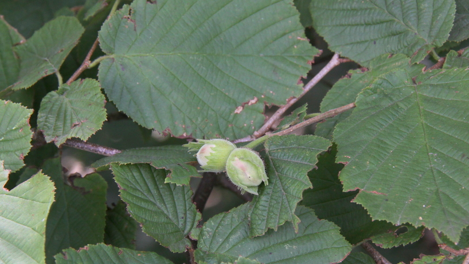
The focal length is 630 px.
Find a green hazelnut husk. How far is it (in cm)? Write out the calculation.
Position in the image: (211, 154)
Edges: (185, 145), (229, 155)
Size in pixels = √((229 − 185)² + (155 − 145)²) = 45 px
Actual size ≈ 2.1 cm
Depth = focal length × actual size / size in pixels = 630 × 2.1 / 45 = 29.4 cm
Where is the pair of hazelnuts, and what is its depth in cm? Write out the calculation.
Position in the image: (231, 162)
Edges: (190, 142), (268, 181)
Size in pixels = √((268 − 190)² + (181 − 142)²) = 87 px
Actual size ≈ 3.8 cm
Depth = focal length × actual size / size in pixels = 630 × 3.8 / 87 = 27.5 cm
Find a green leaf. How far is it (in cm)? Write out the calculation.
Position in the image: (206, 52)
Edges: (100, 79), (303, 30)
Size in pixels = √((303 − 100)² + (79 − 30)²) = 209 px
Actual size ≈ 10.7 cm
Depth = focal length × actual size / size in pixels = 630 × 10.7 / 209 = 32.3 cm
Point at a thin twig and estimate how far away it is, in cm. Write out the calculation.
Position in the image: (293, 100)
Edges: (235, 142), (341, 58)
Size in pixels = √((341 − 235)² + (142 − 58)²) = 135 px
Actual size ≈ 7.0 cm
Depth = focal length × actual size / size in pixels = 630 × 7.0 / 135 = 32.7 cm
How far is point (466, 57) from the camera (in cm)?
30.7
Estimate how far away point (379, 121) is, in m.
0.29
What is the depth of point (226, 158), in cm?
28.6
